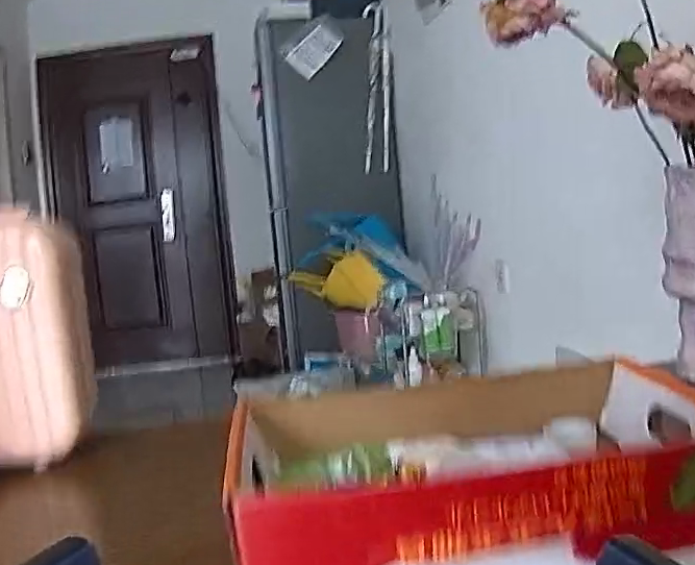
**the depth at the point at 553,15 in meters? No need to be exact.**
Roughly 0.7 metres from the viewpoint.

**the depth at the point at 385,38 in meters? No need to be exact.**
Roughly 3.3 metres from the viewpoint.

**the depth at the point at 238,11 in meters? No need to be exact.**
Roughly 4.9 metres from the viewpoint.

